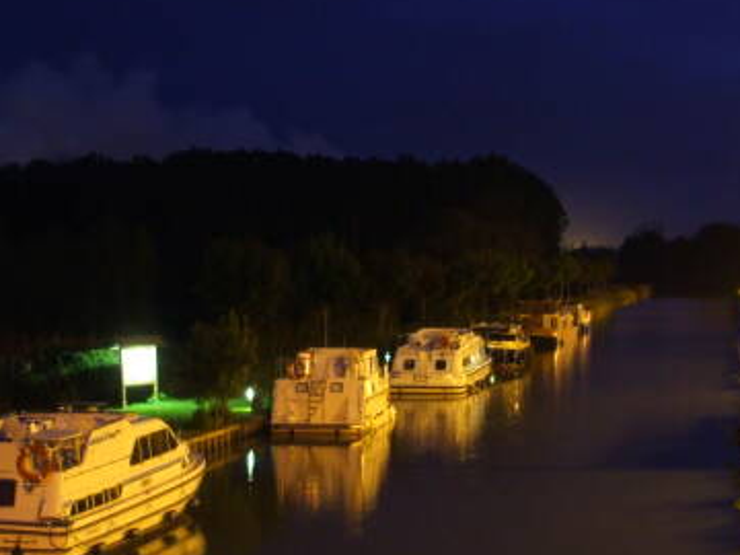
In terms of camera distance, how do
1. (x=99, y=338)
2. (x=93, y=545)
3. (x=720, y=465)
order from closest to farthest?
(x=93, y=545), (x=720, y=465), (x=99, y=338)

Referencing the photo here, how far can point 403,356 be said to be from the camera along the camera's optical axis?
56.2 m

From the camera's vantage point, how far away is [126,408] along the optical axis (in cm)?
4281

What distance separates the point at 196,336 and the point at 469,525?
16161mm

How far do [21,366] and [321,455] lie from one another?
10304 mm

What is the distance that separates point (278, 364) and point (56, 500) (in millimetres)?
25513

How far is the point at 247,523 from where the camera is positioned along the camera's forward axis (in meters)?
31.3

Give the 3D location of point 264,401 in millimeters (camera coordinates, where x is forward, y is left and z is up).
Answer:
(46895, 3299, -3877)

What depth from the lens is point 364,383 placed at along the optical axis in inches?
1708

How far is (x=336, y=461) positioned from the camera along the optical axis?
39.7 m

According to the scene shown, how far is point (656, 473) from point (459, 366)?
751 inches

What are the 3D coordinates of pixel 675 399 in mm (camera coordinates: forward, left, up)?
(57469, -11619, -4663)

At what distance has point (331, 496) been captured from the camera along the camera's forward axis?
3451cm

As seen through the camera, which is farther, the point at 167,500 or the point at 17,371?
the point at 17,371

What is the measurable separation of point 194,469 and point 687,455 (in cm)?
1598

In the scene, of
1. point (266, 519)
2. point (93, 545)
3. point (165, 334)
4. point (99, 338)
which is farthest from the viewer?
point (165, 334)

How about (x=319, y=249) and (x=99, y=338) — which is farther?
(x=319, y=249)

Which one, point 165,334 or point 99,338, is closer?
point 99,338

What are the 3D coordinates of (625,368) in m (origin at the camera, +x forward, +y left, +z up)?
(73.60, -12.48, -4.47)

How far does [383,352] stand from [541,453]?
23.5 meters

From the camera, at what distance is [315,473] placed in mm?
37786

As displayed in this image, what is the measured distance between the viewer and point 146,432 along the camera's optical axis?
2956 centimetres

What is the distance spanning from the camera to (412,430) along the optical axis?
47.1m
